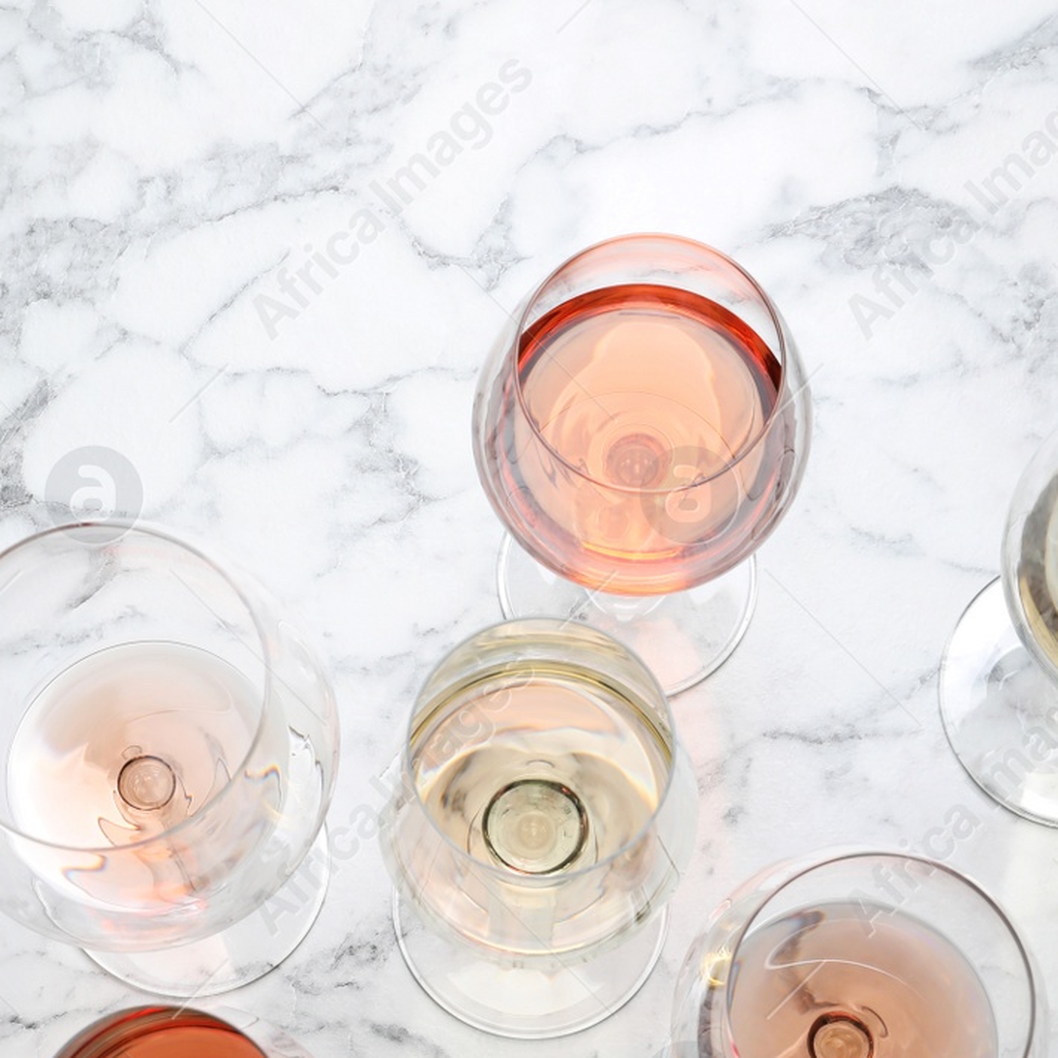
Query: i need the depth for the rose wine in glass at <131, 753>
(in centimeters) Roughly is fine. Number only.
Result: 53
